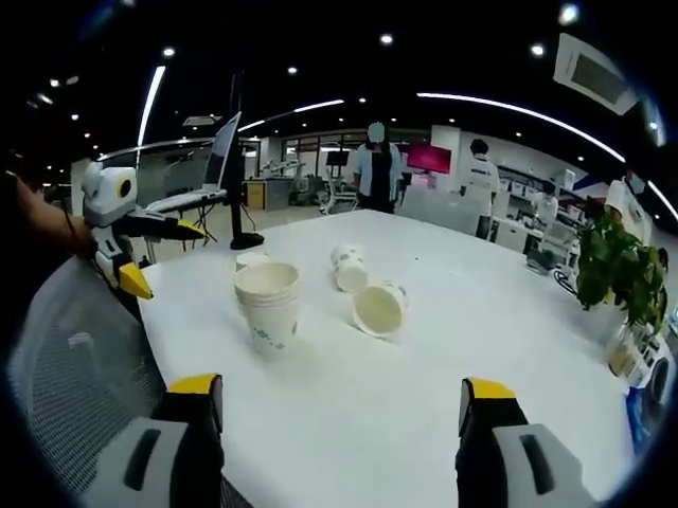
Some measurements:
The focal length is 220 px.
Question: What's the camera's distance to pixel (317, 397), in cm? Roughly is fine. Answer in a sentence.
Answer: From the viewpoint of this photo, pixel (317, 397) is 21 centimetres away.

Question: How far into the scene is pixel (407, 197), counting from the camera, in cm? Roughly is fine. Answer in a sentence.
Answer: Pixel (407, 197) lies at roughly 123 centimetres from the camera.

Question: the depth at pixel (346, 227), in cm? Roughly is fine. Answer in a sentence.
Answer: The camera is separated from pixel (346, 227) by 89 centimetres.

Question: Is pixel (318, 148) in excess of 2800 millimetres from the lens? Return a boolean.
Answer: true

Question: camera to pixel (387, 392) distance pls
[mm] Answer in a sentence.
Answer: Seen from the camera, pixel (387, 392) lies at a depth of 216 millimetres.

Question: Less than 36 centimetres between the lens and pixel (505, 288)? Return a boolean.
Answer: false

